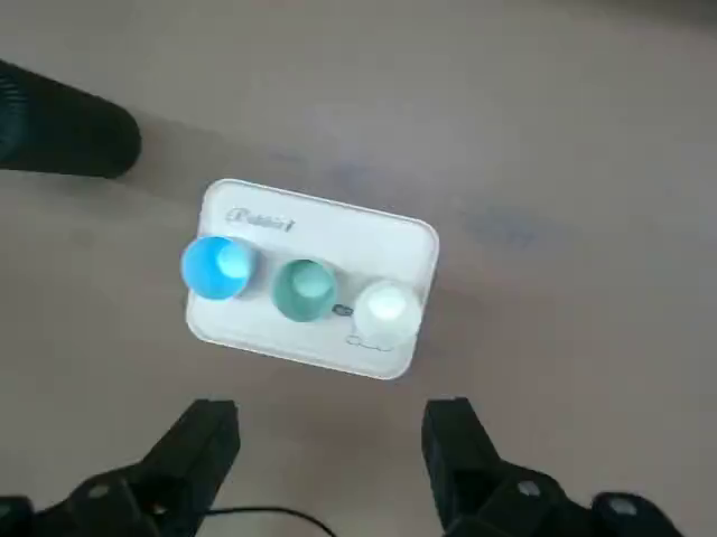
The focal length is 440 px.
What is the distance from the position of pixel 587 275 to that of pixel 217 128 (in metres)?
0.517

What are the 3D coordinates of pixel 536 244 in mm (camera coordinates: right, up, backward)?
(227, 38, -564)

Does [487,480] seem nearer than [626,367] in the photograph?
Yes

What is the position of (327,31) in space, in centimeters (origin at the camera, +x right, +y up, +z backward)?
(-4.2, 29.5, -52.6)

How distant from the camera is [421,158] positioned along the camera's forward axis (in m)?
0.549

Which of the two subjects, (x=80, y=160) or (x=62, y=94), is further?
(x=80, y=160)

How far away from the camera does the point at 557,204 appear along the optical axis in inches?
21.84

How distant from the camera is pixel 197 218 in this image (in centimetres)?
56.7

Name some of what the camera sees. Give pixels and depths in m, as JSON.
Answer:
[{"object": "white tray", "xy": [326, 229], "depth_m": 0.565}, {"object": "blue cup", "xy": [219, 267], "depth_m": 0.562}]

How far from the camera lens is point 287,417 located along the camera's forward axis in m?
0.610

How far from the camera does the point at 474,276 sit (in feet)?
1.878

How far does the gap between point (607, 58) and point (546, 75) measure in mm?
76

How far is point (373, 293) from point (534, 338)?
0.745 ft

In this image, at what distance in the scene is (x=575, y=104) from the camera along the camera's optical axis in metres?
0.534

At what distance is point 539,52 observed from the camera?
525mm

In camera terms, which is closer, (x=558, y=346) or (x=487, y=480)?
(x=487, y=480)

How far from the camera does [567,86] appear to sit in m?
0.531

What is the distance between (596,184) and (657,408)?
0.327m
